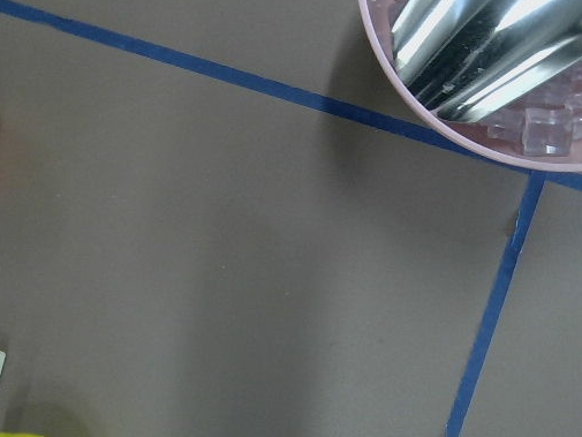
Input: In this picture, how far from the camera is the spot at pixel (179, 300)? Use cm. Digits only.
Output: 37.2
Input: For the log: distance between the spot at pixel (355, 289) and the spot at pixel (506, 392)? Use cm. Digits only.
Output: 12.1
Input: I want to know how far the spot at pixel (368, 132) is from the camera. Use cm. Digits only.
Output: 35.6
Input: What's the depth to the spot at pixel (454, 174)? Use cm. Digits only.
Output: 34.9
